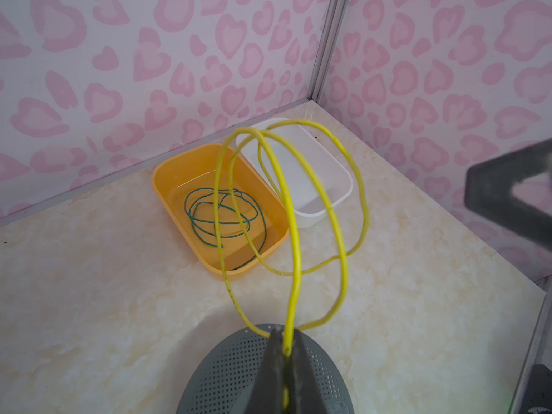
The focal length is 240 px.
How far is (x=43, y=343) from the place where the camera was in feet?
1.080

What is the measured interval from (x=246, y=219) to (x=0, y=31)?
15.44 inches

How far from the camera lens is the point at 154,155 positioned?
0.548m

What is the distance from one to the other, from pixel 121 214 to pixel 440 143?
70.9 centimetres

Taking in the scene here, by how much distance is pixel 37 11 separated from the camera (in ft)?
1.015

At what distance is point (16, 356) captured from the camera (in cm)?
31.9

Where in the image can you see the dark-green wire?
(226, 223)

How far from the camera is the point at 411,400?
0.347 metres

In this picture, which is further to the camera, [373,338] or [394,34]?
[394,34]

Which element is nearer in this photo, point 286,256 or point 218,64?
point 286,256

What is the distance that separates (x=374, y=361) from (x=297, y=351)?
0.372 m

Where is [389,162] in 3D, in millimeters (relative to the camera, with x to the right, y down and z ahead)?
(335, -123, 695)

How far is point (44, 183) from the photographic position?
440 mm

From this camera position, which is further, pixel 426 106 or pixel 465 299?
pixel 426 106

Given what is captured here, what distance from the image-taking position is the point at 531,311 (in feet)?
1.482

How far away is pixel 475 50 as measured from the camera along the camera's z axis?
455 mm

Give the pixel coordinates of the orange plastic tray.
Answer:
(179, 220)

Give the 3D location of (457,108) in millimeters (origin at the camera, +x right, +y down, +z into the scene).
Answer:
(401, -203, 516)

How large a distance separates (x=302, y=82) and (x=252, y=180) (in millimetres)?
414
